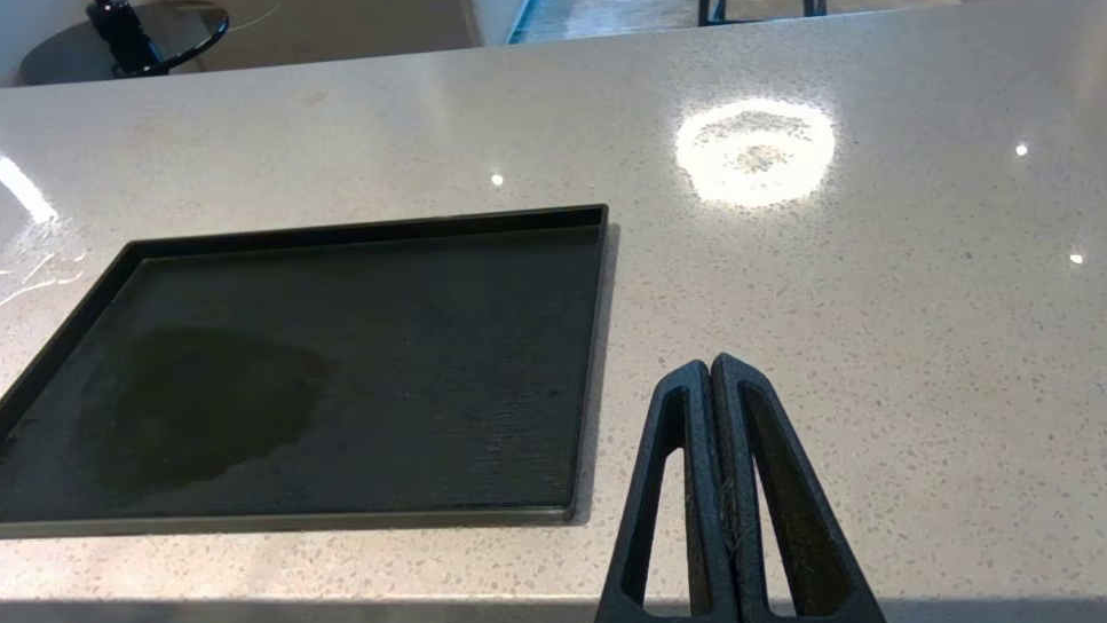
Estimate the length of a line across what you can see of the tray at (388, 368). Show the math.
Real size ~ 35.7 cm
Edge pixels: (18, 380), (590, 363)
Size in pixels = sqrt((590 - 18)**2 + (380 - 363)**2) = 572 px
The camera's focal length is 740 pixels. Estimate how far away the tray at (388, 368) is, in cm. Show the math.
Depth = focal length * real size / size in pixels = 740 * 35.7 / 572 = 46.2 cm
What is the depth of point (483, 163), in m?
0.581
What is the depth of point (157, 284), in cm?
51.5
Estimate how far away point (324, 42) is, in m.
2.113
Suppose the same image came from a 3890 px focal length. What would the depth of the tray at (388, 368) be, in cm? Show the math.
Depth = focal length * real size / size in pixels = 3890 * 35.7 / 572 = 242.8 cm
